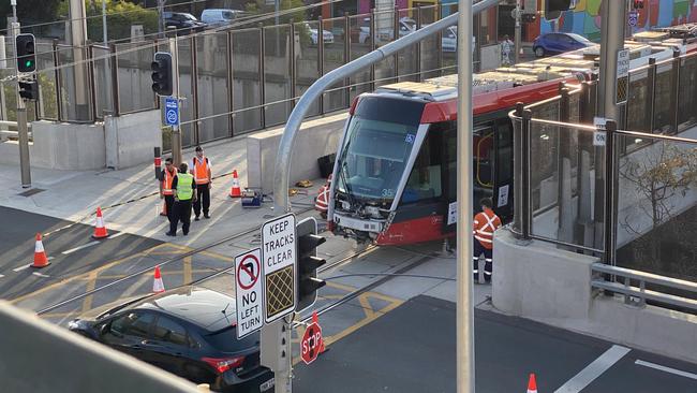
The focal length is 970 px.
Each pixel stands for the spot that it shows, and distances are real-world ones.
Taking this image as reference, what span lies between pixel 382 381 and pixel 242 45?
719 inches

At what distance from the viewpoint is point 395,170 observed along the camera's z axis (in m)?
17.4

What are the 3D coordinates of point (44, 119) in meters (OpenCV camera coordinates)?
(-8.12, -2.05, 25.88)

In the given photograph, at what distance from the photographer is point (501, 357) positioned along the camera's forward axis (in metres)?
13.5

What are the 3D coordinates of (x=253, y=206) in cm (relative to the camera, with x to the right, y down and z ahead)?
(-212, 23, 2164)

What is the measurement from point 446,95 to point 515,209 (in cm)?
368

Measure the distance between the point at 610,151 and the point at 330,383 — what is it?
5.19 m

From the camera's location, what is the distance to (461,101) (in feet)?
26.5

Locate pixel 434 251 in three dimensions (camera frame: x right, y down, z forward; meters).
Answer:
(1.65, 1.05, 18.47)

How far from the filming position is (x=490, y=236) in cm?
1641

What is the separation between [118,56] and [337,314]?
13958 millimetres

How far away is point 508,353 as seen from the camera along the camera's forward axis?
1362cm

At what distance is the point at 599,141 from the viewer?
14.0 m

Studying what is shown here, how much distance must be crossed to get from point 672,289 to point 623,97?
315 cm

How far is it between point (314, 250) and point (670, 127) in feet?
45.3

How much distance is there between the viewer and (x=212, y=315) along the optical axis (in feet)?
38.4

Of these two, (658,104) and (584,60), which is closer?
(658,104)

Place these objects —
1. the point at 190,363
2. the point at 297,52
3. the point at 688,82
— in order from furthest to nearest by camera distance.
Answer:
the point at 297,52 → the point at 688,82 → the point at 190,363

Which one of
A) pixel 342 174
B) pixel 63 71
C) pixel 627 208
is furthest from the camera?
pixel 63 71

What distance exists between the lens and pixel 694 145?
13.6 meters

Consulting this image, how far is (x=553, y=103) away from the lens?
1587 centimetres

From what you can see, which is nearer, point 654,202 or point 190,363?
point 190,363

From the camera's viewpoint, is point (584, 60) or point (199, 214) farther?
point (584, 60)
